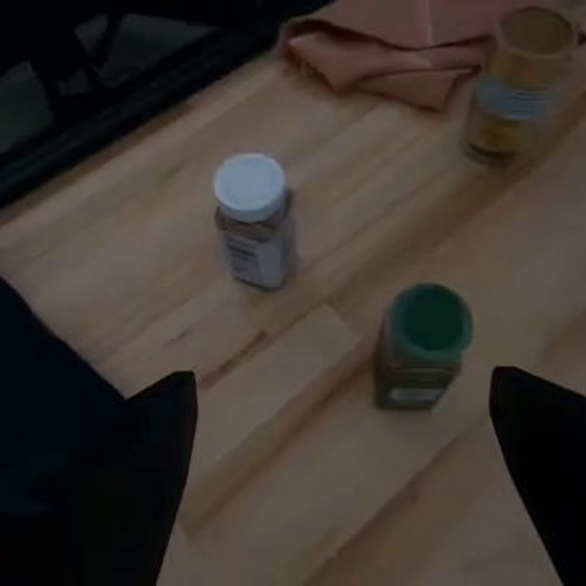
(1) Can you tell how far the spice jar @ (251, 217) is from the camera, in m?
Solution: 0.326 meters
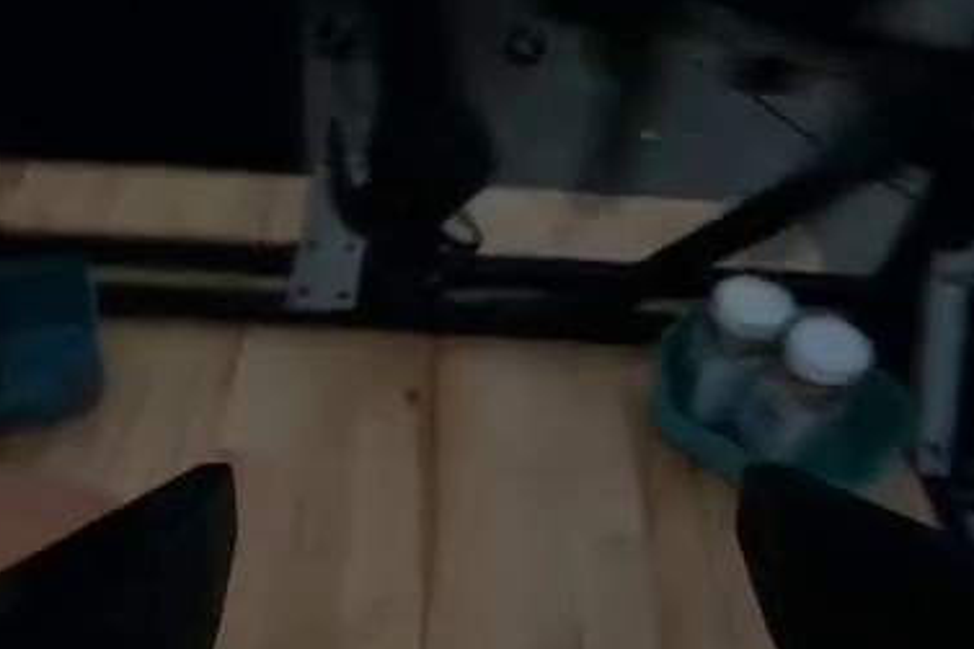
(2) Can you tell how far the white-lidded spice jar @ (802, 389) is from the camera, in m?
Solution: 0.500 meters
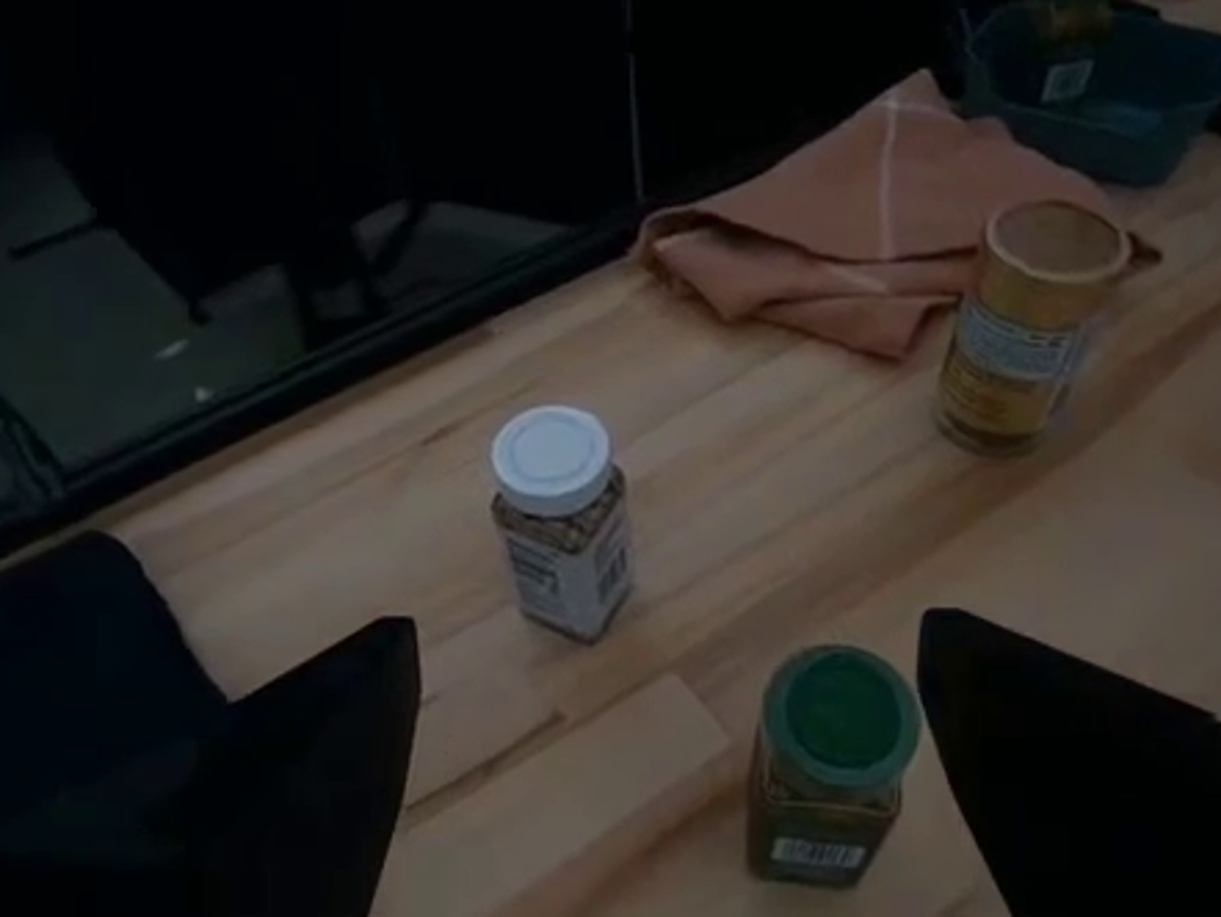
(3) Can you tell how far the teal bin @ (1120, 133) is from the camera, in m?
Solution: 0.555 meters
